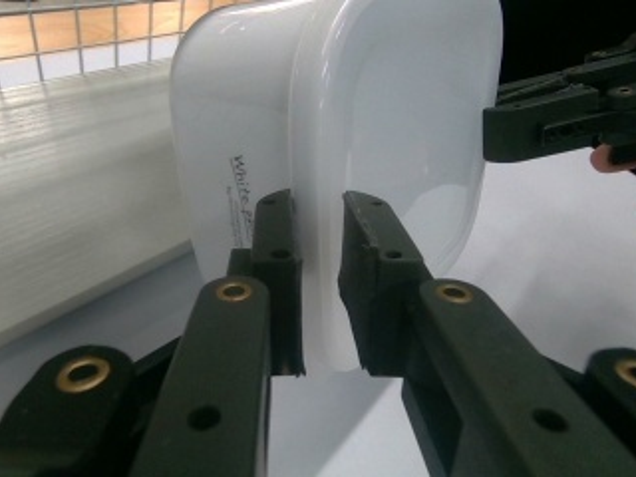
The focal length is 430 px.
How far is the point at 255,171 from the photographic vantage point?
0.132 metres

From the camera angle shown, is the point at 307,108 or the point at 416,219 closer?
the point at 307,108

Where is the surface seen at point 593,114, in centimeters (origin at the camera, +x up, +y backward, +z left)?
(4.9, -17.5, -10.7)

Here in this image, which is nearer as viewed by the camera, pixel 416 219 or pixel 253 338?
pixel 253 338

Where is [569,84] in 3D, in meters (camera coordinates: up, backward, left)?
(0.065, -0.187, -0.105)

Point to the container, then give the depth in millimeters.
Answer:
[346, 150], 118 millimeters

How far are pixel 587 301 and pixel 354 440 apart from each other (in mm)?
220

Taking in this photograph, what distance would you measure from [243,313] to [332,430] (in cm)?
15.3

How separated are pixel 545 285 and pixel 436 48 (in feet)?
0.755

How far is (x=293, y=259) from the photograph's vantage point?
82mm

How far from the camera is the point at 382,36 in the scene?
0.124 m

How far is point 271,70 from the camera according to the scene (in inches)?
4.52

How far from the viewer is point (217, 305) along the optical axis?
7.0 cm

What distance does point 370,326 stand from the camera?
87 mm

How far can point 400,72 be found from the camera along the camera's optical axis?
141 mm

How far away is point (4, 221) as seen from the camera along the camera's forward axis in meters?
0.193

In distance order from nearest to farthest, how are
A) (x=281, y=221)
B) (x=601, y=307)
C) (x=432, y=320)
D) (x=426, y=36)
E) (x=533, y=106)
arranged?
(x=432, y=320)
(x=281, y=221)
(x=426, y=36)
(x=533, y=106)
(x=601, y=307)

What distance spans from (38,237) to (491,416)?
0.209m
